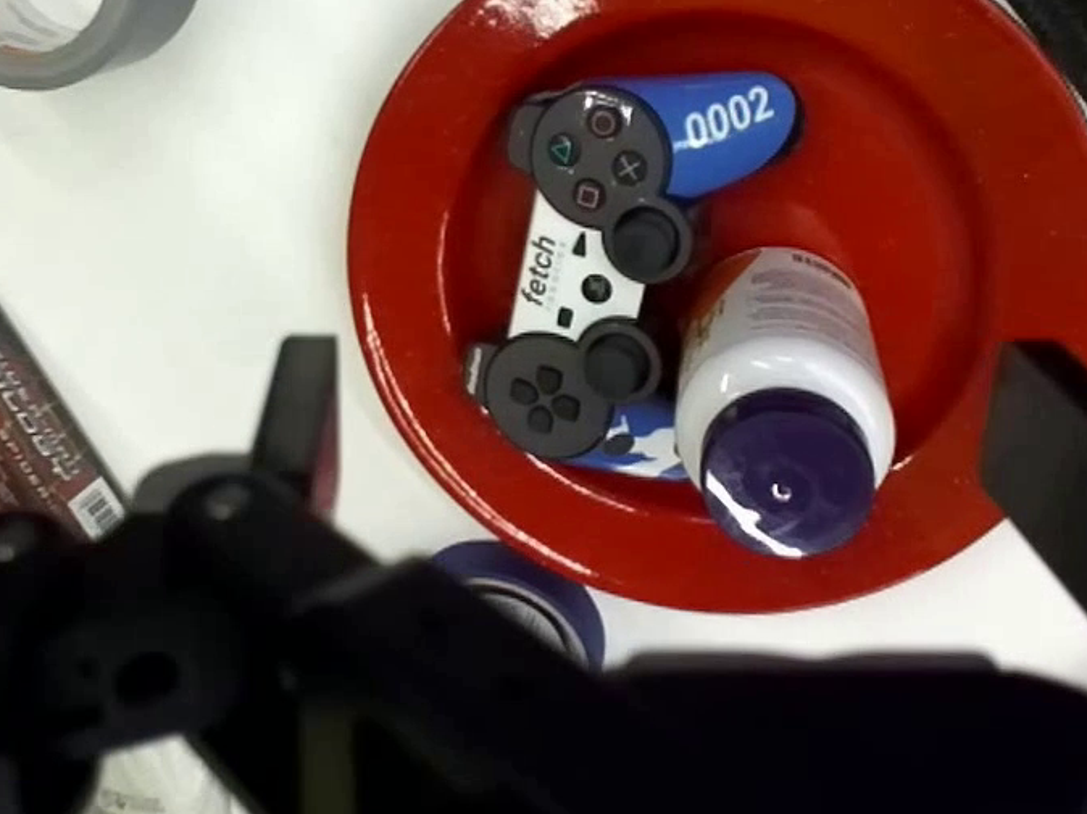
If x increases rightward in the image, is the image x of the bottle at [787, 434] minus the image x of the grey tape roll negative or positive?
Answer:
positive
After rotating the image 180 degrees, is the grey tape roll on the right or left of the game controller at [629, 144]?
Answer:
right
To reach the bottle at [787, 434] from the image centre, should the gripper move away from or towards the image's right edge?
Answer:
towards
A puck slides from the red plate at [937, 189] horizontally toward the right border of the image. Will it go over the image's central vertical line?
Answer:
no
